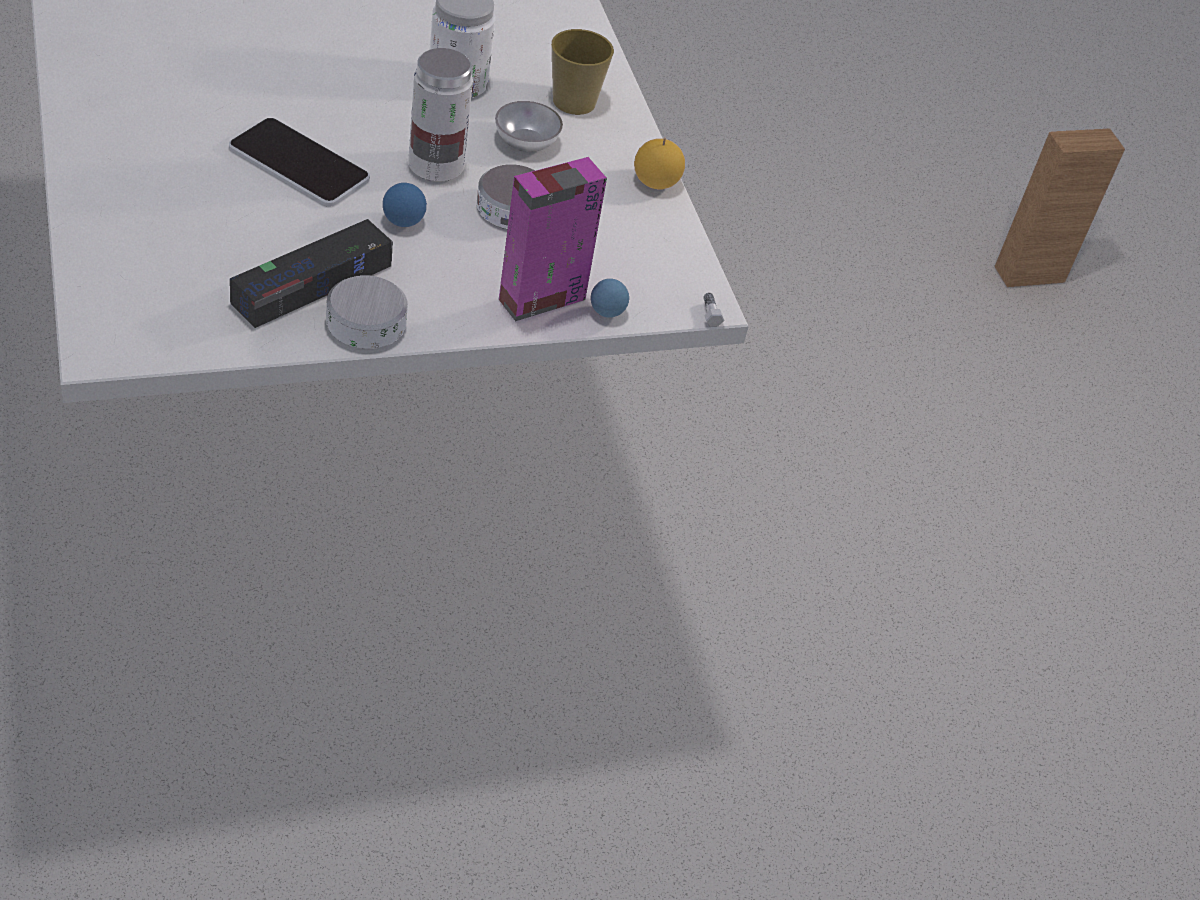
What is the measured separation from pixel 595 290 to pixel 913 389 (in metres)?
1.239

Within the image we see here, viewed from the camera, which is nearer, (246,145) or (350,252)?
(350,252)

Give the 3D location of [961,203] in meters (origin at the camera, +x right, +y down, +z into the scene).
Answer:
(0.716, -0.489, 3.330)

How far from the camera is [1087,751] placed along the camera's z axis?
96.95 inches

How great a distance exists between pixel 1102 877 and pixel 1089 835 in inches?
2.56

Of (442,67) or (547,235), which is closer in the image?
(547,235)

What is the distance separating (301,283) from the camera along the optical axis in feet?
5.824

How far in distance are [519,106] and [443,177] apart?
16.0 centimetres

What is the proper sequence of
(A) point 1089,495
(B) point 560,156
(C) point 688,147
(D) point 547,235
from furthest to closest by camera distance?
(C) point 688,147
(A) point 1089,495
(B) point 560,156
(D) point 547,235

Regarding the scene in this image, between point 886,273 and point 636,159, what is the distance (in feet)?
4.097

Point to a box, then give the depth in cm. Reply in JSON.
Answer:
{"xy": [309, 272], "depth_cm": 178.5}

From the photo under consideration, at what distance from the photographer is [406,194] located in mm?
1878

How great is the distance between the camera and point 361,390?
2755 millimetres

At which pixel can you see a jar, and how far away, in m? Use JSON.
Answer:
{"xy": [440, 114], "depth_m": 1.899}

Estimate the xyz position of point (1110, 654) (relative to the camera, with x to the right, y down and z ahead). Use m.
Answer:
(0.788, 0.316, 2.594)

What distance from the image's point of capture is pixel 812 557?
8.676ft

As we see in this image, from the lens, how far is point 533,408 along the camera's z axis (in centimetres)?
278.2

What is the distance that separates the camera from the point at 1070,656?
101.59 inches

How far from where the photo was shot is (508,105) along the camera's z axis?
2.047m
